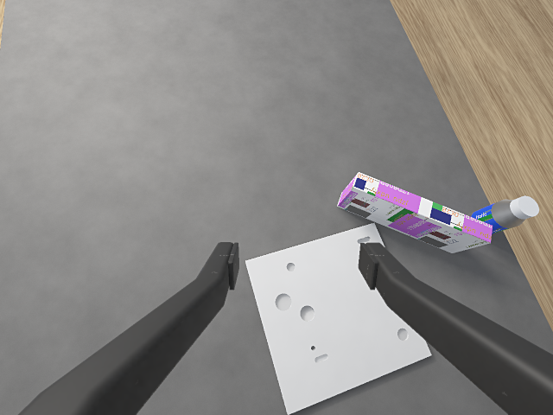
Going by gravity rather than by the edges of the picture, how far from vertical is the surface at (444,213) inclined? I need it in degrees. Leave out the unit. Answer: 90
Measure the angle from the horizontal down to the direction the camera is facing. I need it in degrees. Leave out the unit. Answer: 70
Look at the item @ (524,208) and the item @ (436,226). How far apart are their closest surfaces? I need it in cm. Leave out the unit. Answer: 3
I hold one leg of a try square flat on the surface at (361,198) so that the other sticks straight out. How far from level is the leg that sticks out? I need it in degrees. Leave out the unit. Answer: 0
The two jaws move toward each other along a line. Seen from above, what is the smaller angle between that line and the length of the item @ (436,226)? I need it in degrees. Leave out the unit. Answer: 22
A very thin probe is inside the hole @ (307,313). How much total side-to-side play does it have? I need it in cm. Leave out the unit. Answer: 2
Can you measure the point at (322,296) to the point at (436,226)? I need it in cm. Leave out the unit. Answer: 19
